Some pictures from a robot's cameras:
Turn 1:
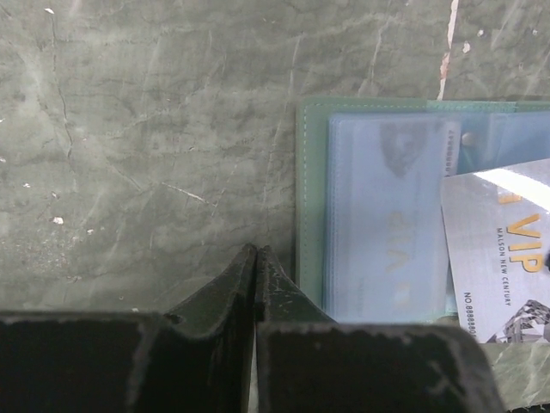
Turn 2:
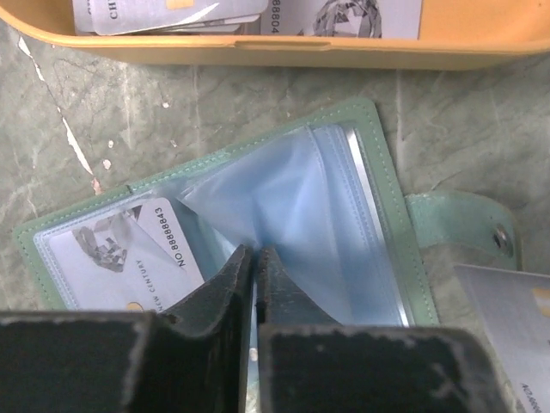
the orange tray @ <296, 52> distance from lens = 10.0cm
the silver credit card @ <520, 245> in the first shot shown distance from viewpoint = 16.4cm
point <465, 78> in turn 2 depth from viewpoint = 13.3cm
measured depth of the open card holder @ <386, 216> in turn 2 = 14.6cm
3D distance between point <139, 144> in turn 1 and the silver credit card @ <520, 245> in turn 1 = 16.6cm
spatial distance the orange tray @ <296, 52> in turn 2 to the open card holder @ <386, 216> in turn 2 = 7.5cm
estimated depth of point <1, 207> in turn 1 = 12.5cm
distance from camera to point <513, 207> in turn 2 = 14.2cm
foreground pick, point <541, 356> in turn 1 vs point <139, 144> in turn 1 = point <139, 144> in turn 1
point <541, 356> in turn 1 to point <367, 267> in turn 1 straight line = 14.7cm
